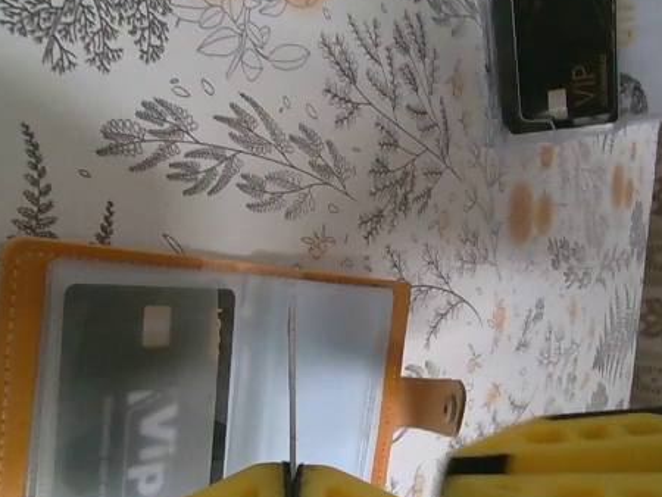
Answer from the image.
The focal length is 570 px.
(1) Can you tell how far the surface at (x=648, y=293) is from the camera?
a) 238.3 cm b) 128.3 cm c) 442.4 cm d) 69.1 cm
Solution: d
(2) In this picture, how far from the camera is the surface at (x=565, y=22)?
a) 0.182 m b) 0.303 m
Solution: b
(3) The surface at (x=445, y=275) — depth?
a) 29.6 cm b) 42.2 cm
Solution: a
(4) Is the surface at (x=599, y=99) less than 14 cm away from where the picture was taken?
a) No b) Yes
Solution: a
